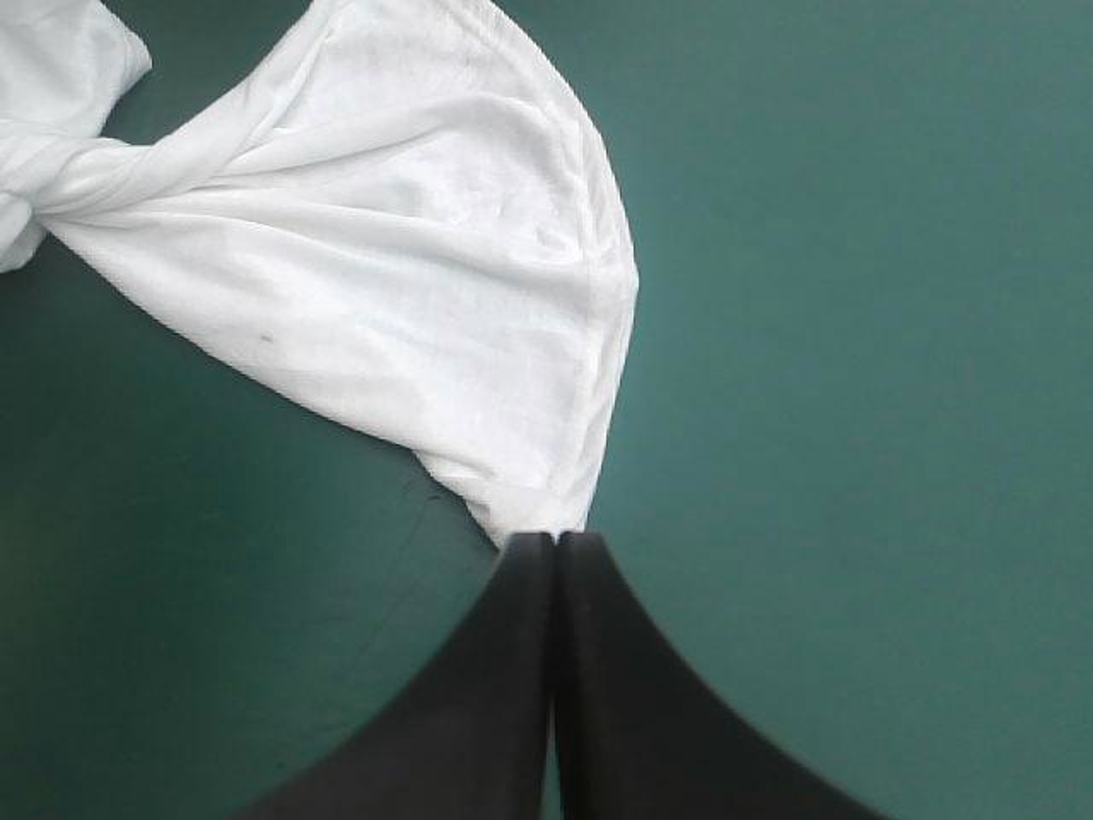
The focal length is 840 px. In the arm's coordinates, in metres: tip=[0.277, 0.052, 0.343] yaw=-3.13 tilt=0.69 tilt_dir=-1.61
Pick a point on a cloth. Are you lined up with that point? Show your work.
Cloth: pixel (393, 258)
Spot straight below the gripper: (517, 636)
Offset right in the image ≈ -0.067 m
Offset up in the image ≈ 0.178 m
Image right, in the arm's axes = (cos(yaw), sin(yaw)) = (cos(-3.13), sin(-3.13)) = (-1.000, -0.012)
Image up, in the arm's axes = (-sin(yaw), cos(yaw)) = (0.012, -1.000)
Move = offset right × image right + offset up × image up = -0.067 × (-1.000, -0.012) + 0.178 × (0.012, -1.000) = (0.069, -0.177) m
New position = tip + move = (0.277, 0.052) + (0.069, -0.177) = (0.346, -0.125) m
Length of the move = √(0.069² + (-0.177)²) = 0.190 m
Lined up (within 0.02 m)? 0.190 ≥ 0.02, so no
